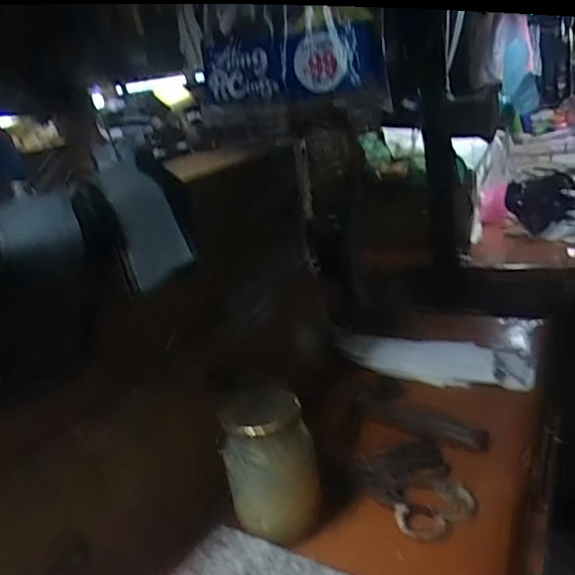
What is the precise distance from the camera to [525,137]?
7.572 ft

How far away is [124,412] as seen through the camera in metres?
0.471

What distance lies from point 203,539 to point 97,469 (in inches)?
4.78

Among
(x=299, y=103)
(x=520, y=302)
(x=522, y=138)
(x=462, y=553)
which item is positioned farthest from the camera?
(x=522, y=138)

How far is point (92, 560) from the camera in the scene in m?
0.453

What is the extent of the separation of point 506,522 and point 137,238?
40.0 centimetres

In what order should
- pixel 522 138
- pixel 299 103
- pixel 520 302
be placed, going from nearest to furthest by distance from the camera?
pixel 299 103, pixel 520 302, pixel 522 138

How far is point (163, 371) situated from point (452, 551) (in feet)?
0.956

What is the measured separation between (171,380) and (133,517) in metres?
0.119

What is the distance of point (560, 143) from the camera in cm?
224.5

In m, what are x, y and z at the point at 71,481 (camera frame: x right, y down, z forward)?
(-0.165, 0.148, 0.434)

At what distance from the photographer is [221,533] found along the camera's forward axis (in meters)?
0.509

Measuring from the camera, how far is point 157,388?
1.639 ft

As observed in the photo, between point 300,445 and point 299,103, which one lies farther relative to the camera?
point 299,103

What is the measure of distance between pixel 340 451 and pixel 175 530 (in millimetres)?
176

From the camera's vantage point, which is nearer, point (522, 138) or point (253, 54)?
point (253, 54)

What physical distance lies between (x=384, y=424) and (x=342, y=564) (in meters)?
0.179

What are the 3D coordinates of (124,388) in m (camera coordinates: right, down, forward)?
(-0.134, 0.082, 0.465)

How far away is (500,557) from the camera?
0.476 metres

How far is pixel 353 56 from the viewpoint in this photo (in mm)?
741

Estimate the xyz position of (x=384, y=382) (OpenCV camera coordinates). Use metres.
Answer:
(0.124, 0.122, 0.726)

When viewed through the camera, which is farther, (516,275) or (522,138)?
(522,138)

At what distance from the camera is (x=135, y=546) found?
480 millimetres
